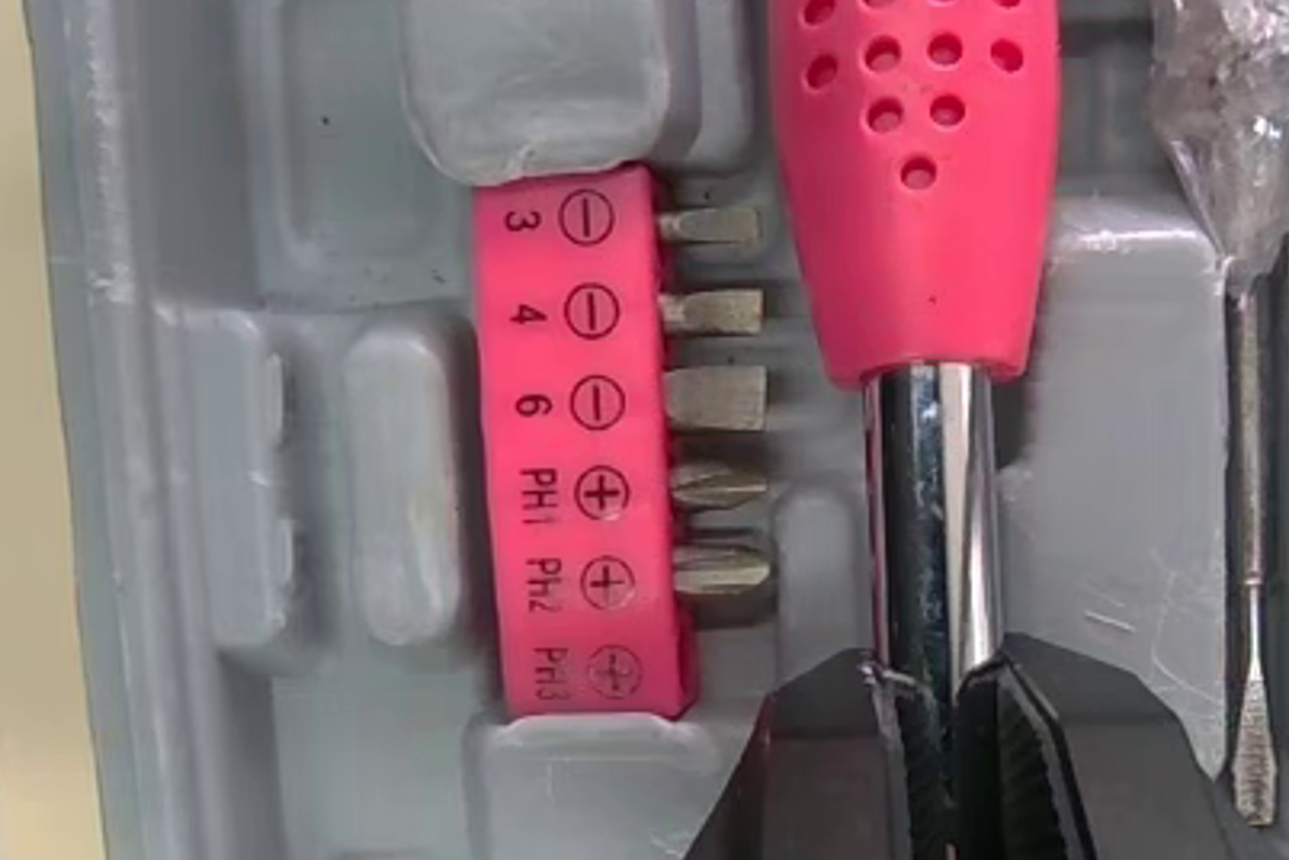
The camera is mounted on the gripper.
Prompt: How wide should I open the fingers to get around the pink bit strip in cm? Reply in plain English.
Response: Approximately 1.7cm.

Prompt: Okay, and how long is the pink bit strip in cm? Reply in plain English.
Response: close to 4.7cm

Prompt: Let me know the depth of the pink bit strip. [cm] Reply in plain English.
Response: That's 11.0cm.

